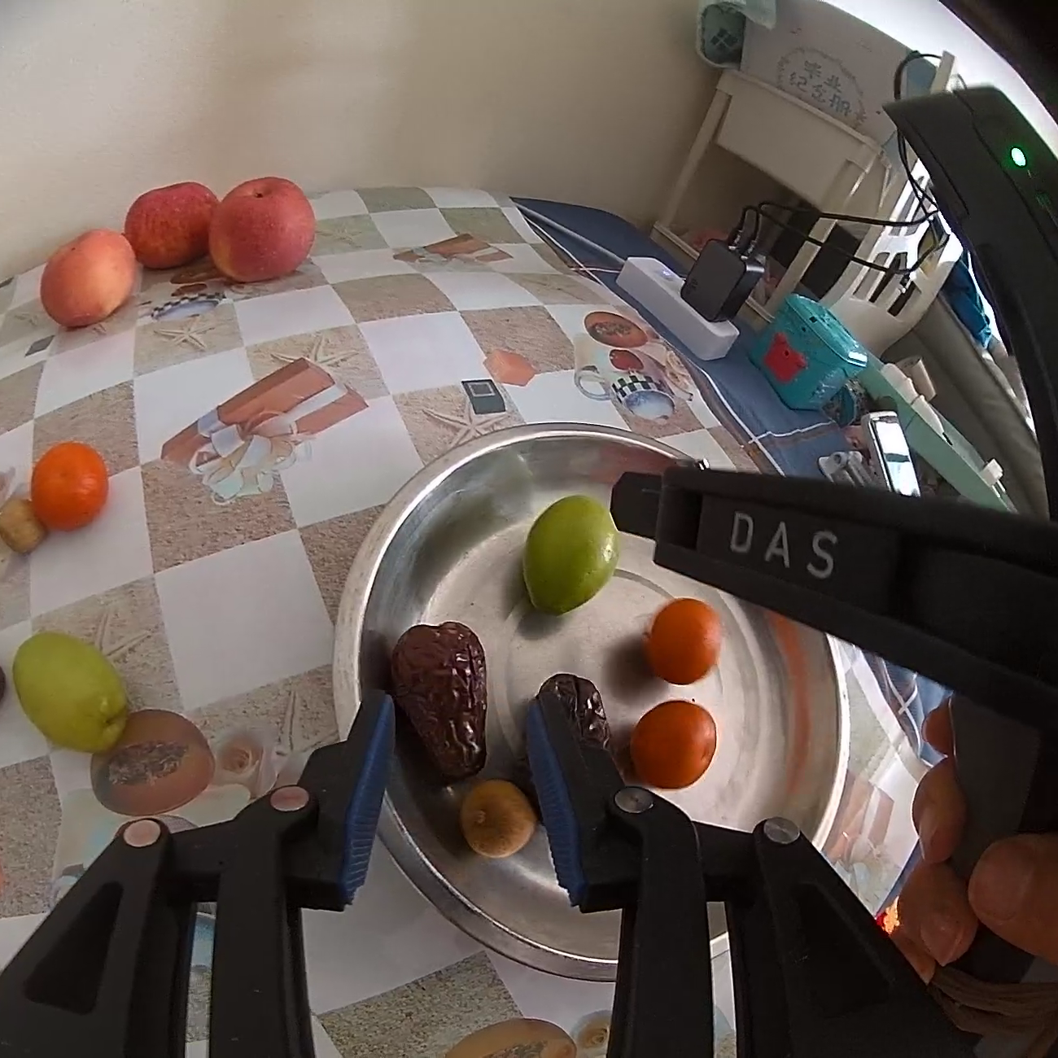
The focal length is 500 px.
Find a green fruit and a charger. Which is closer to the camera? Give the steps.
Green fruit: pixel (568, 553), depth ≈ 18.7 cm
Charger: pixel (725, 281), depth ≈ 29.5 cm
Comparison: 18.7 < 29.5
Closer to the camera: green fruit
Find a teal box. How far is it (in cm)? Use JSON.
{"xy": [817, 356], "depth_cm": 30.4}
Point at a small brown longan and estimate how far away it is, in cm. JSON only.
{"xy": [496, 819], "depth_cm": 14.3}
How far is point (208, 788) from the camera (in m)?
0.149
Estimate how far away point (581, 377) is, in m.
0.282
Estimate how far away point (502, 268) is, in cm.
33.8
